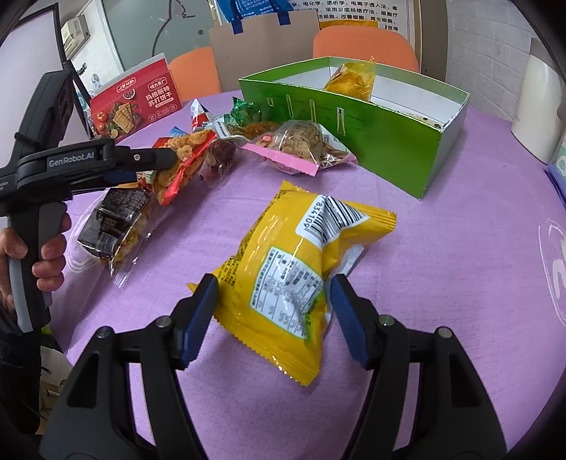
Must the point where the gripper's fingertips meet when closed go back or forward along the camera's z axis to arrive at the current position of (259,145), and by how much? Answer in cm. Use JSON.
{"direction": "forward", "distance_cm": 5.8}

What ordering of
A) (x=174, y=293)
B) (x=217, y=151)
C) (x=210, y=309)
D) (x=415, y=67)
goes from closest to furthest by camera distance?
(x=210, y=309) < (x=174, y=293) < (x=217, y=151) < (x=415, y=67)

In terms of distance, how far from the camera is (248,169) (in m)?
0.223

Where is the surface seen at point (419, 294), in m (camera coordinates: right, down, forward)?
(0.094, 0.046, 0.112)

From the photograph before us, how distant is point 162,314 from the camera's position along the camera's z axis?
0.442 ft

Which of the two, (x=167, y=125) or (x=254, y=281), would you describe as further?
(x=167, y=125)

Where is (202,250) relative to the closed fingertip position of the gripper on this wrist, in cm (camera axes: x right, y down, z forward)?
(-5.8, -1.4, 3.7)

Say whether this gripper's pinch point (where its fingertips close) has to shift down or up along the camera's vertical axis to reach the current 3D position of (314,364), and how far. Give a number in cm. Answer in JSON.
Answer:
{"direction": "down", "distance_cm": 3.4}

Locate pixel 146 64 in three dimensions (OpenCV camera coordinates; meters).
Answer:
(-0.328, -0.408, 0.379)

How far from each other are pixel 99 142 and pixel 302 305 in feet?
0.513

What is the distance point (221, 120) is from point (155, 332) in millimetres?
248

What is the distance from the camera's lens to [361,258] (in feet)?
0.452

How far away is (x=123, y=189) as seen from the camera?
181 millimetres

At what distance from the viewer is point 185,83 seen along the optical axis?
0.777 metres

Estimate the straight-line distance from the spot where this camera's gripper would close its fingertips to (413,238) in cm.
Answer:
10.6

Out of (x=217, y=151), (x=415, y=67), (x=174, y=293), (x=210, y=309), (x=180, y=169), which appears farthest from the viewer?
(x=415, y=67)

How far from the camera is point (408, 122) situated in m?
0.124

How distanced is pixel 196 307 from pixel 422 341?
0.313 ft

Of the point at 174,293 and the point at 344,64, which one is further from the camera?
the point at 344,64

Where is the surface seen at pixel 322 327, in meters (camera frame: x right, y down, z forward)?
(0.026, 0.056, 0.105)

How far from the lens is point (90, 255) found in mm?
186

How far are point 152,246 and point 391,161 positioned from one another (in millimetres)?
226

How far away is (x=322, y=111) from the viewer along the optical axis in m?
0.188

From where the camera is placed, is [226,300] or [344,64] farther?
[344,64]

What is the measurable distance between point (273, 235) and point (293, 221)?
0.012 m

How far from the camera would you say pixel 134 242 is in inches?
6.66

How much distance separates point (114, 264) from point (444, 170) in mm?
338
